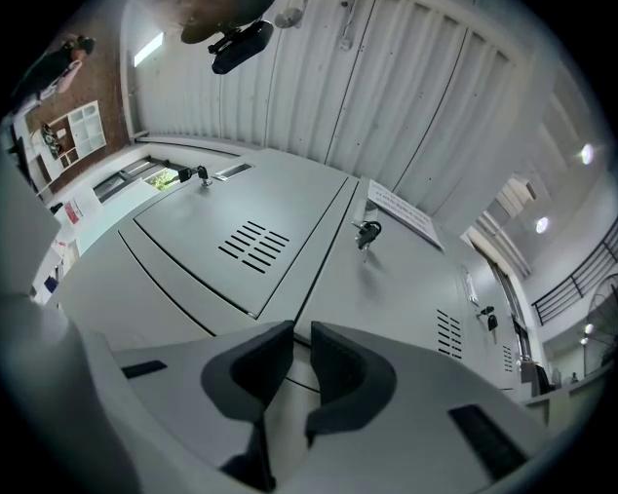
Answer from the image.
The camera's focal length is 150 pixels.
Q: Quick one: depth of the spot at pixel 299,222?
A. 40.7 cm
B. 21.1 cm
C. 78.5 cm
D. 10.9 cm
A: B
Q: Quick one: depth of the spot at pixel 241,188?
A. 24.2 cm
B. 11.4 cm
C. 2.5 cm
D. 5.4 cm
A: A
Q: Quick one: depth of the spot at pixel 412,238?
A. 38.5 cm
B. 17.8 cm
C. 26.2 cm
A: C
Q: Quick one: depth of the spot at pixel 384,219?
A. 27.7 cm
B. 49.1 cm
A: A
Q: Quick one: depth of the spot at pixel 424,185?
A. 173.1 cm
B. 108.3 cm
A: B
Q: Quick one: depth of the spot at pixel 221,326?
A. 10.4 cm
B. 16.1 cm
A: A
